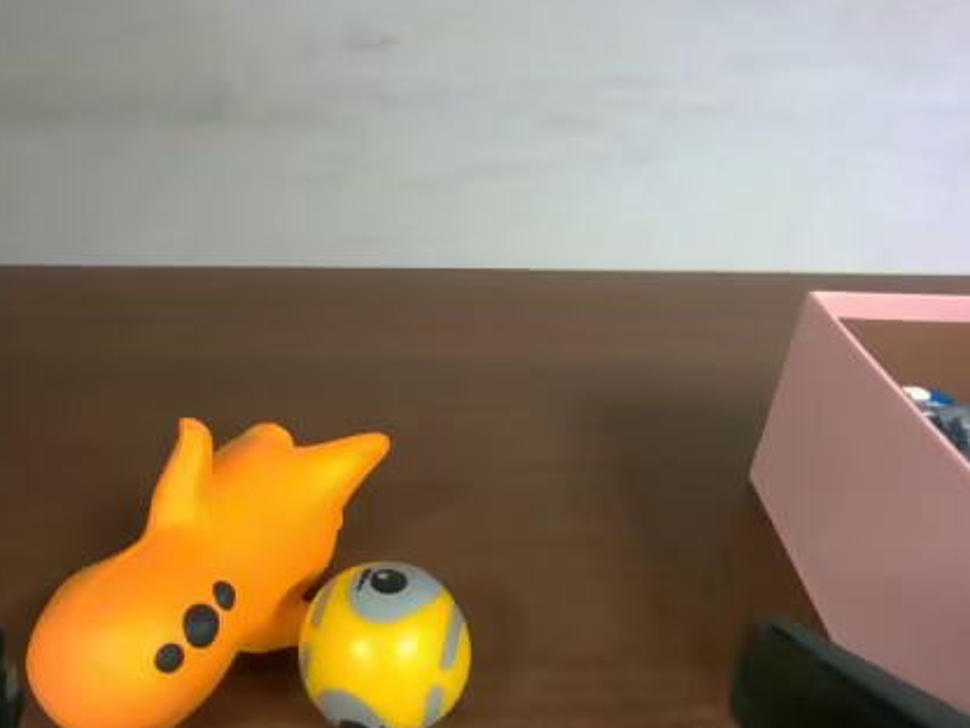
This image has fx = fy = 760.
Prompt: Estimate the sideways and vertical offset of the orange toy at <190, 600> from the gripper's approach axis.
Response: Left by 6.1 cm, then down by 9.6 cm

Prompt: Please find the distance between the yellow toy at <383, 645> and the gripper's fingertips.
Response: ~15.2 cm

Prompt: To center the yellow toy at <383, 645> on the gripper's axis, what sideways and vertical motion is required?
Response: Right by 0.1 cm, then down by 10.5 cm

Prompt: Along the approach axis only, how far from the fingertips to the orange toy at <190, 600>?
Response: ~11.9 cm

